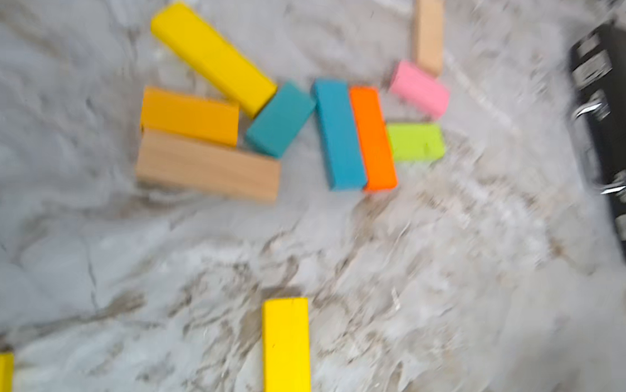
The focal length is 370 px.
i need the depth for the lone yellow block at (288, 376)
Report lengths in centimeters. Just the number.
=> 26.2
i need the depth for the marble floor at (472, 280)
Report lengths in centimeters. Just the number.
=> 34.2
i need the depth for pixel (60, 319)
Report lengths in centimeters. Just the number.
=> 25.6
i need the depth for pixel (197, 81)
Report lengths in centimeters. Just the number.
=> 33.0
